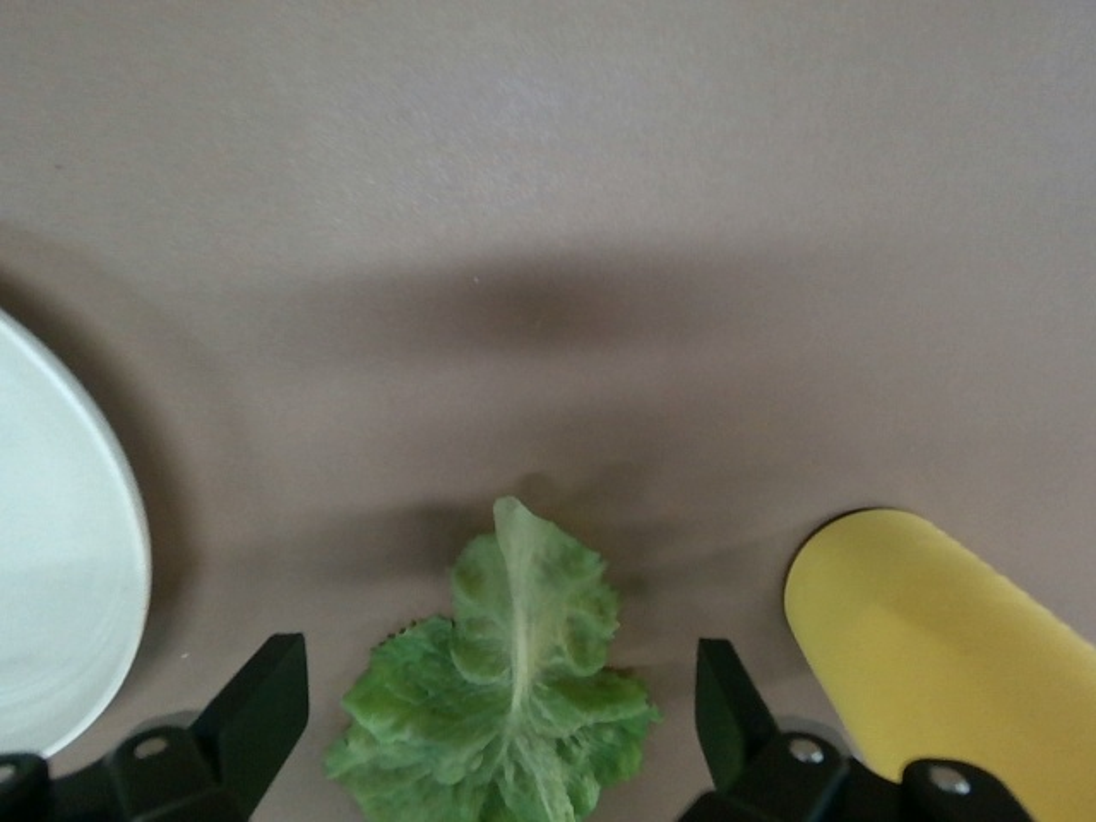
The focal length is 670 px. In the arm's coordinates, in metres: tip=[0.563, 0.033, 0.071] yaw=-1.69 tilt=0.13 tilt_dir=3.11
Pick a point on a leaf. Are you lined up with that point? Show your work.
Leaf: at (488, 711)
Spot straight below the gripper: (514, 567)
Gap right in the image ≈ -0.011 m
Gap up in the image ≈ -0.067 m
Image right, in the arm's axes = (cos(yaw), sin(yaw)) = (cos(-1.69), sin(-1.69)) = (-0.119, -0.993)
Image up, in the arm's axes = (-sin(yaw), cos(yaw)) = (0.993, -0.119)
Move = gap right * image right + gap up * image up = -0.011 * (-0.119, -0.993) + (-0.067) * (0.993, -0.119) = (-0.065, 0.019) m
New position = tip + move = (0.563, 0.033) + (-0.065, 0.019) = (0.498, 0.052) m
Length of the move = sqrt((-0.065)^2 + 0.019^2) = 0.068 m
Lined up (within 0.02 m)? 0.068 >= 0.02, so no
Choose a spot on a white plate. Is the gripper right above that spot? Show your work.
White plate: at (74, 535)
Spot straight below the gripper: (514, 567)
Gap right in the image ≈ -0.153 m
Gap up in the image ≈ 0.004 m
Image right, in the arm's axes = (cos(yaw), sin(yaw)) = (cos(-1.69), sin(-1.69)) = (-0.119, -0.993)
Image up, in the arm's axes = (-sin(yaw), cos(yaw)) = (0.993, -0.119)
Move = gap right * image right + gap up * image up = -0.153 * (-0.119, -0.993) + 0.004 * (0.993, -0.119) = (0.022, 0.151) m
New position = tip + move = (0.563, 0.033) + (0.022, 0.151) = (0.585, 0.184) m
Length of the move = sqrt(0.022^2 + 0.151^2) = 0.153 m
Lined up (within 0.02 m)? 0.153 >= 0.02, so no
